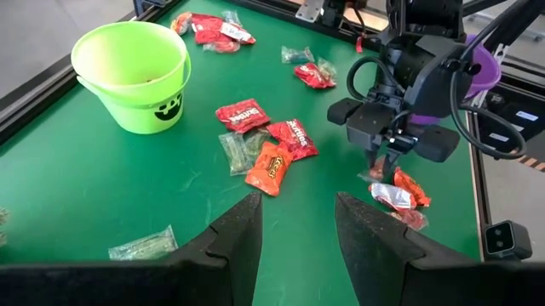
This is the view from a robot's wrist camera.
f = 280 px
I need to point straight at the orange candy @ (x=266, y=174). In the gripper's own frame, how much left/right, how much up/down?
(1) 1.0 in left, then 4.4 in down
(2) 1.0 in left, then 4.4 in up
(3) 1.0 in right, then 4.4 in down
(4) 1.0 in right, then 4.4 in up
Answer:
1
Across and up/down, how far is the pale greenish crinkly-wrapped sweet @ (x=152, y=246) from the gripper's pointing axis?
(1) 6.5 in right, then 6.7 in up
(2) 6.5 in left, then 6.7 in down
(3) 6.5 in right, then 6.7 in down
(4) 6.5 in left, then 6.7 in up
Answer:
2
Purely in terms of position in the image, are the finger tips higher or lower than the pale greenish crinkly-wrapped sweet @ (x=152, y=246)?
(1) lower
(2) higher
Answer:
2
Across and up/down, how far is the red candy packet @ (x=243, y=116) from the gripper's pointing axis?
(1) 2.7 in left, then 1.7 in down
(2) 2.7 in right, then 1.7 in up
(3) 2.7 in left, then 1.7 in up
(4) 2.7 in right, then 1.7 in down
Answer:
1
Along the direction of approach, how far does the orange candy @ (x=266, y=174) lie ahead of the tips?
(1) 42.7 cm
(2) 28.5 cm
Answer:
2
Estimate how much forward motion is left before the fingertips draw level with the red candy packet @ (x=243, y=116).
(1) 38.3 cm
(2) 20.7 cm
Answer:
1
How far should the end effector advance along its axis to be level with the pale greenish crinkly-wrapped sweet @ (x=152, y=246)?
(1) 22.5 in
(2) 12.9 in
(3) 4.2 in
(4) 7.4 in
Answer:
4
